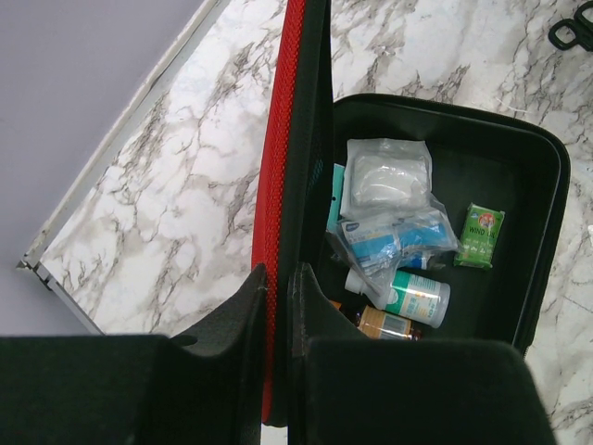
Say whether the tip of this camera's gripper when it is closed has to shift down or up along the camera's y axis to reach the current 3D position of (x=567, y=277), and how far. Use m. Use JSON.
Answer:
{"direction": "down", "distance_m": 0.033}

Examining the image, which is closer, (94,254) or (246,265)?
(246,265)

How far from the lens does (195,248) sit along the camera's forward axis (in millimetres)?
471

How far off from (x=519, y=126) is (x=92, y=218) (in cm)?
53.6

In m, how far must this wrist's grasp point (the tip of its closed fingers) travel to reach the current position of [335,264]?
0.258

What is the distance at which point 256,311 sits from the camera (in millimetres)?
95

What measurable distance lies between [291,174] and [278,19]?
45.8cm

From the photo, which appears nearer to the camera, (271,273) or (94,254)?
(271,273)

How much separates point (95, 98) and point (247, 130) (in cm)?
22.1

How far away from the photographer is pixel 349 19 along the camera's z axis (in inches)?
18.21

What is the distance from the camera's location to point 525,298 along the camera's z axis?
0.989 ft

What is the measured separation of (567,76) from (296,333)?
0.467m

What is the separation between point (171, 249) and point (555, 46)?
514 millimetres

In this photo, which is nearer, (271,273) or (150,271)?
(271,273)

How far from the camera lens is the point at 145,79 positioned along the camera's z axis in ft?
1.741

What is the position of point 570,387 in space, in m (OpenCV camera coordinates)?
(0.267, 0.157, 0.355)

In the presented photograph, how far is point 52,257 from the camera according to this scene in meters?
0.526

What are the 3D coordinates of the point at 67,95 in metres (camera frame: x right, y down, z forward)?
(-0.301, -0.170, 0.465)

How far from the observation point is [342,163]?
417 millimetres

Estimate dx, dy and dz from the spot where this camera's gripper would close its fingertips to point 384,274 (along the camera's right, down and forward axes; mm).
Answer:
(91, 28, 211)

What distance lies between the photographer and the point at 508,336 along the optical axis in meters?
0.311

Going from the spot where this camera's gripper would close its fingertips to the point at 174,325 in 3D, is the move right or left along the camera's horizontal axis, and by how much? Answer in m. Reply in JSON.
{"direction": "left", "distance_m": 0.153}

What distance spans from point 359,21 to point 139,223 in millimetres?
394

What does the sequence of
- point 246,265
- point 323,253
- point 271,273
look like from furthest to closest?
point 246,265 → point 323,253 → point 271,273

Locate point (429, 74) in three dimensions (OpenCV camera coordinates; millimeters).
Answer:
(154, -181, 428)

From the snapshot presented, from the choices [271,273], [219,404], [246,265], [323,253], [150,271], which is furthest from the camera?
[150,271]

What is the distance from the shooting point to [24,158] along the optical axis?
473mm
